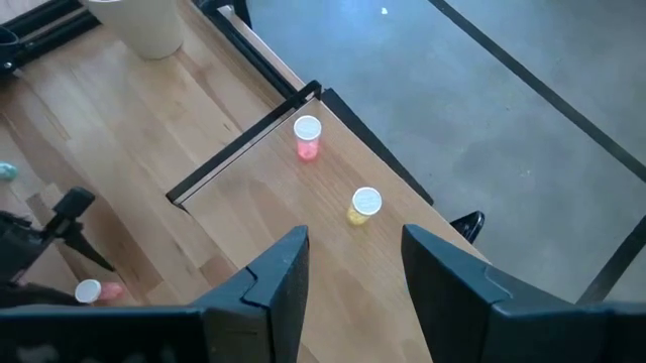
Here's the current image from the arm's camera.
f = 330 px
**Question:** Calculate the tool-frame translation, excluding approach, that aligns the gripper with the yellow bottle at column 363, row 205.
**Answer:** 2.0 centimetres right, 6.9 centimetres down

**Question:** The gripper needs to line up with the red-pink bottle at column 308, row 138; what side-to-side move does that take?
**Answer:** 3.2 centimetres left

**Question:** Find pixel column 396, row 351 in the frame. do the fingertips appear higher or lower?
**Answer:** higher

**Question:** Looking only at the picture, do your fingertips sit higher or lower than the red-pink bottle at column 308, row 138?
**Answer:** lower

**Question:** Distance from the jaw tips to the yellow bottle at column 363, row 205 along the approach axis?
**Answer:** about 17.7 centimetres

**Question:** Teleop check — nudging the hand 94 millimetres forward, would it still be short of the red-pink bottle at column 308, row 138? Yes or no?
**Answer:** yes

